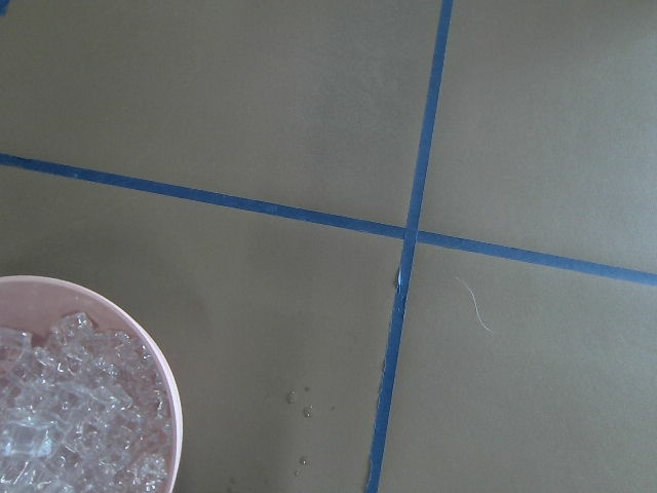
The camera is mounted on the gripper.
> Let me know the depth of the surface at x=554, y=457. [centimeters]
around 37.3 centimeters
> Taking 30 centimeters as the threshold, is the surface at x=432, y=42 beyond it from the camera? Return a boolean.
true
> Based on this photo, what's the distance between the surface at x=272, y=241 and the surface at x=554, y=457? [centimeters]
around 28.3 centimeters
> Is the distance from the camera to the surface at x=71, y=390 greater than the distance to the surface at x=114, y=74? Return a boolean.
false
